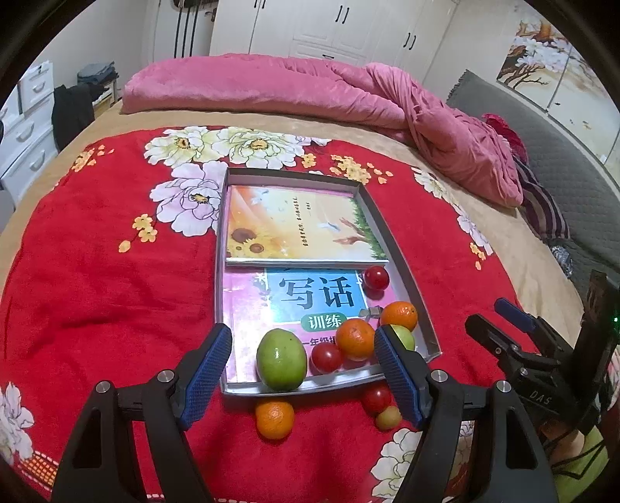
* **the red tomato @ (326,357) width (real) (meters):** 0.027
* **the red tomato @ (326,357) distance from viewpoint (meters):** 0.201
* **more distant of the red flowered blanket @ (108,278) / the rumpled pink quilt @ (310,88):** rumpled pink quilt
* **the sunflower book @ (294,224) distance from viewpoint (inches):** 12.3
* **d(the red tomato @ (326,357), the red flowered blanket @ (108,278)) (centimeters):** 24.7
